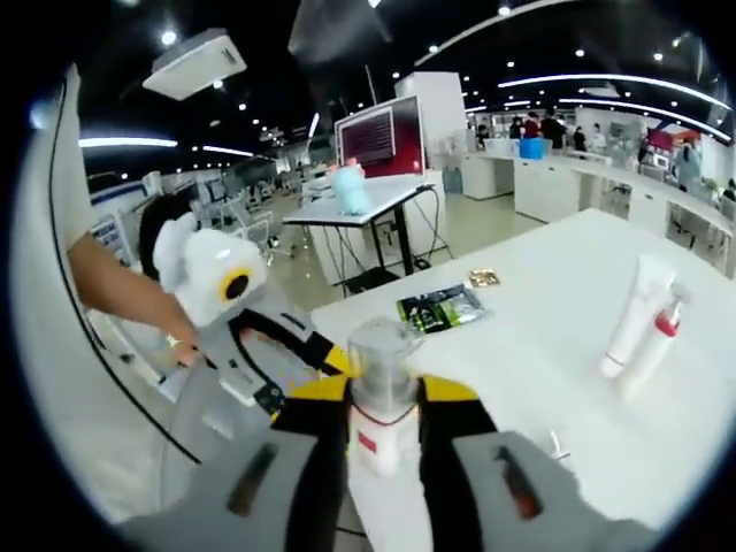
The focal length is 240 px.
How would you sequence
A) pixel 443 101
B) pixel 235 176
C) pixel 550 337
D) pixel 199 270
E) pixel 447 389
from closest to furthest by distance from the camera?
pixel 447 389
pixel 199 270
pixel 550 337
pixel 443 101
pixel 235 176

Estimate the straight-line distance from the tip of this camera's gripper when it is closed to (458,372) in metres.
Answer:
0.222

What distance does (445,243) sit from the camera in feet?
7.753

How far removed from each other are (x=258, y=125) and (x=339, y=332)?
5.867m

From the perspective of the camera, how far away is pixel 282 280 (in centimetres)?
240.6

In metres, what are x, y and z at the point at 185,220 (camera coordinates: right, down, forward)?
(-0.144, -0.036, 0.129)

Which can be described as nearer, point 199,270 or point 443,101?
point 199,270

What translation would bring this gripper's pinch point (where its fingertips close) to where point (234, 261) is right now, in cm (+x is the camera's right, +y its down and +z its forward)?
(-10.9, -6.0, 0.7)

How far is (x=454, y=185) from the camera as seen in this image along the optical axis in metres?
4.047

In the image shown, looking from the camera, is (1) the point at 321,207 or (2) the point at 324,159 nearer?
(1) the point at 321,207

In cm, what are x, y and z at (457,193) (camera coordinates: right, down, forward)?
(130.3, -136.1, 405.4)

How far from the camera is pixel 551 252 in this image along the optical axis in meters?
0.526

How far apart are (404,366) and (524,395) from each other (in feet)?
0.858

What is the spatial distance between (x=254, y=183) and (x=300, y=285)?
13.334 feet

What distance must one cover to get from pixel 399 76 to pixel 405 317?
5.392 meters

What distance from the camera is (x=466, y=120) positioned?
4.033m

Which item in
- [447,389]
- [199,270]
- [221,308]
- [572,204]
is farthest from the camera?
[572,204]

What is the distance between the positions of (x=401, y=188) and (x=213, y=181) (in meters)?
5.862

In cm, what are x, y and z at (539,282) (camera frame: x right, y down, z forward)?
(33.0, 2.7, 43.6)

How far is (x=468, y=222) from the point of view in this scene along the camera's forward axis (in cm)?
280.4

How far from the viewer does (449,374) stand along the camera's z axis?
309mm

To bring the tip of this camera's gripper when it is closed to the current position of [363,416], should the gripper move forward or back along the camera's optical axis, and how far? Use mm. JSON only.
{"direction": "back", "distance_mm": 27}

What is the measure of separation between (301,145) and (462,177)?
3.606m

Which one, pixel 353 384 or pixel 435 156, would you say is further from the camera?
pixel 435 156

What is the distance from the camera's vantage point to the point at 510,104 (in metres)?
4.163

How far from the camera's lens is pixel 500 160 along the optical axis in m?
3.290

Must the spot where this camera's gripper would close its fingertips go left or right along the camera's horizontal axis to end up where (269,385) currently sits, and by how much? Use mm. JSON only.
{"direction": "left", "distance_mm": 100}
